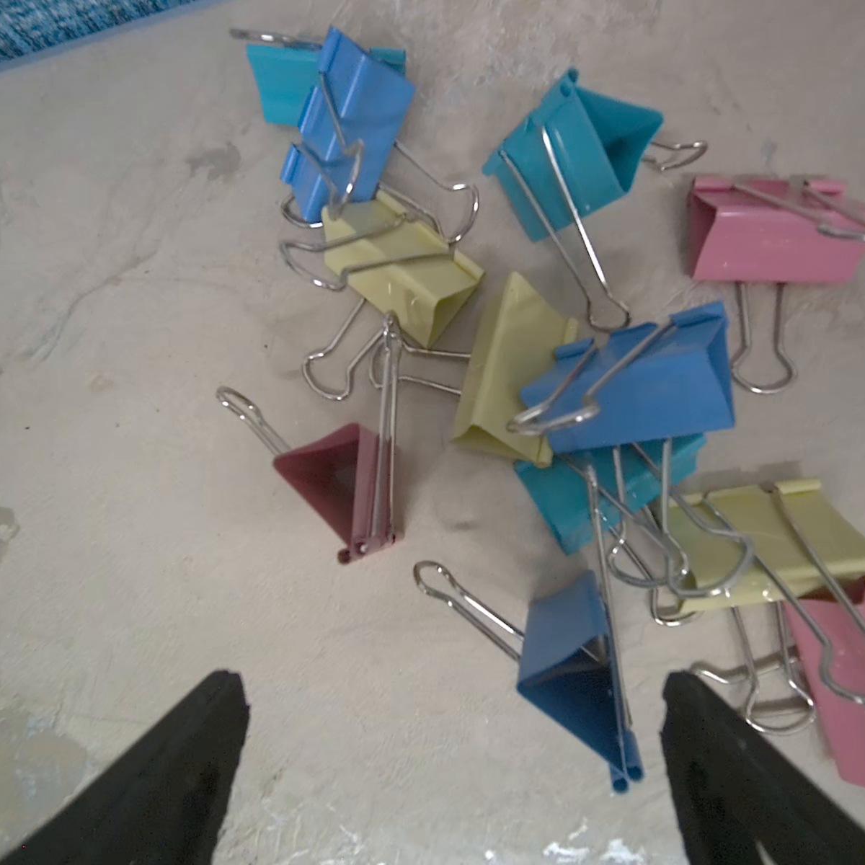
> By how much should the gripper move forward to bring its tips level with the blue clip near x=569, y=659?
0.8 inches
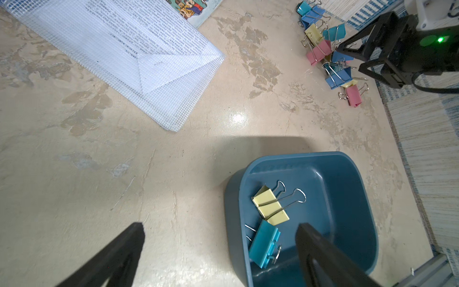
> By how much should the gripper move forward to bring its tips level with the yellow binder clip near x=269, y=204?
4.4 inches
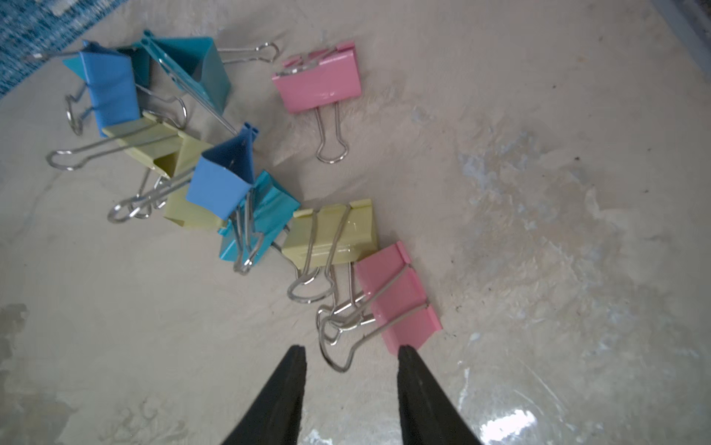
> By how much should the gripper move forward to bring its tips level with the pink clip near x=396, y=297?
1.7 inches
